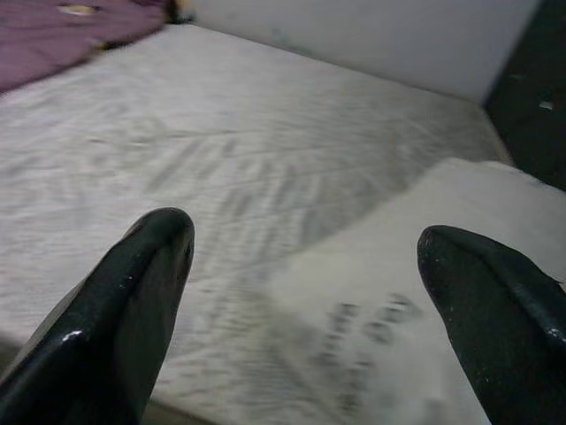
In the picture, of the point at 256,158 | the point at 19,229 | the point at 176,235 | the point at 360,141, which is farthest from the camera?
the point at 360,141

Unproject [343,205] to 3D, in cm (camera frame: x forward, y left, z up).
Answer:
(70.5, -11.6, 1.3)

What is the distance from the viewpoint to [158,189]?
0.64 meters

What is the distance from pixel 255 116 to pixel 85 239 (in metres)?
0.53

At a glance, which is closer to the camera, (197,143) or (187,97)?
(197,143)

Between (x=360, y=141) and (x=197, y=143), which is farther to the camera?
(x=360, y=141)

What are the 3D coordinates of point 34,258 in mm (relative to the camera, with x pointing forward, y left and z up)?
(486, 340, -63)

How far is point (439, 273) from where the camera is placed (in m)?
0.09

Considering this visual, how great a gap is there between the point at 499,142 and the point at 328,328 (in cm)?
99.5

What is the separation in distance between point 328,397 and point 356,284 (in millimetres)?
125

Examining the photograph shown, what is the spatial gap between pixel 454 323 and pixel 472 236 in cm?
2.1

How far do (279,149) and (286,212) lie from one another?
0.725 ft

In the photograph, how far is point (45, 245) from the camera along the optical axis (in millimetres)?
505

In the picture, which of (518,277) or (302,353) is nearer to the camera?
(518,277)

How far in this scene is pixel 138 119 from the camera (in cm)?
81.0

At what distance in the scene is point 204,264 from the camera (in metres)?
0.53

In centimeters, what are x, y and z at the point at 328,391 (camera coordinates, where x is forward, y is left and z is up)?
(38.2, -4.7, -19.2)

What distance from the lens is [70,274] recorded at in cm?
47.7

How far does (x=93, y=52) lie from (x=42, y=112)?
1.163 feet

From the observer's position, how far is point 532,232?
48.1 centimetres

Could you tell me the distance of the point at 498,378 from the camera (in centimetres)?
6.9

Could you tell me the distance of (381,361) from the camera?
0.34 metres

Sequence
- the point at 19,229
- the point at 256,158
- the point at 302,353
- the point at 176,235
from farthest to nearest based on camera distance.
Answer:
the point at 256,158
the point at 19,229
the point at 302,353
the point at 176,235
